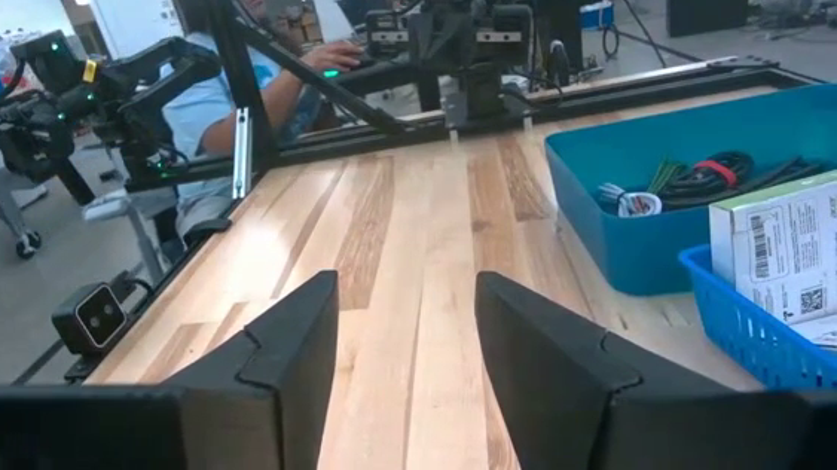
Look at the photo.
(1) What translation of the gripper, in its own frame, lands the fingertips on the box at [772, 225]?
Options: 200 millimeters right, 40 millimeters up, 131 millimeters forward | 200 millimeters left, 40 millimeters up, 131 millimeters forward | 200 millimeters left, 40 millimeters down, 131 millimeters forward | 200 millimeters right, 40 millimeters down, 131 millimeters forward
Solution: 200 millimeters right, 40 millimeters down, 131 millimeters forward
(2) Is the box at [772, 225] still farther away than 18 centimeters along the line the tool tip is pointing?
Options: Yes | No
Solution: No
